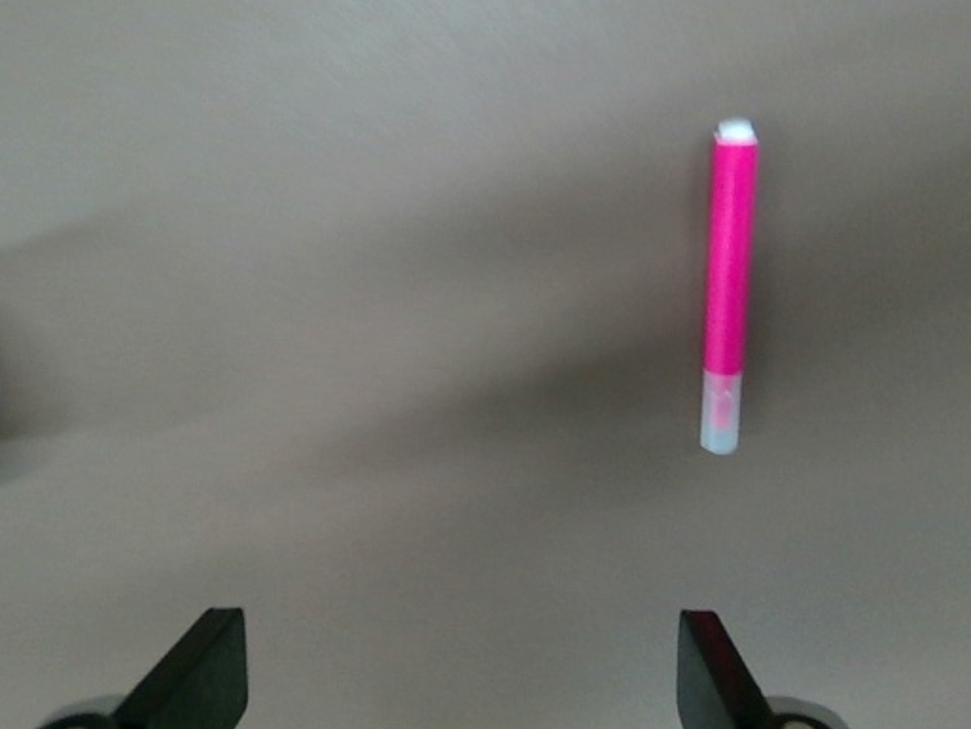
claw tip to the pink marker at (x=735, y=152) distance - 195 millimeters
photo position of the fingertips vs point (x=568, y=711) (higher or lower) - higher
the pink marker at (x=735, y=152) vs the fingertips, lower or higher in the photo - higher
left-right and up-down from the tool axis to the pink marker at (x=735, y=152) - 93 millimeters right, then 125 millimeters up
